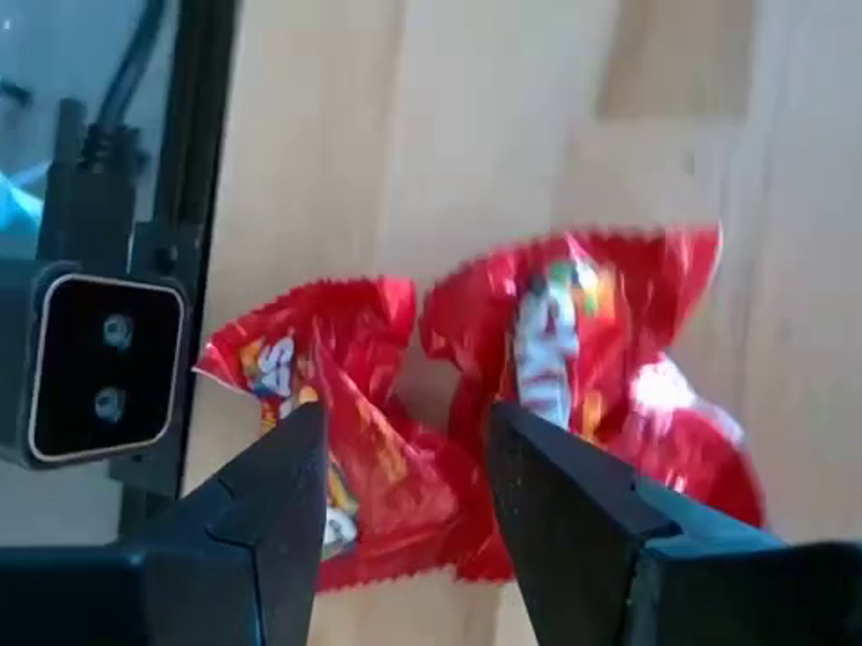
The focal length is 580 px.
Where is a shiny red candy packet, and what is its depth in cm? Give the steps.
Location: (314, 350)
Opposite edges: (293, 291), (390, 578)
Size in pixels = √((390 - 293)² + (578 - 291)²) = 303 px
Real size ≈ 7.0 cm
Distance = focal length × real size / size in pixels = 580 × 7.0 / 303 = 13.4 cm
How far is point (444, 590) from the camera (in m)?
0.147
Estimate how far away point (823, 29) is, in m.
0.121
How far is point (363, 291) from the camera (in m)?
0.134
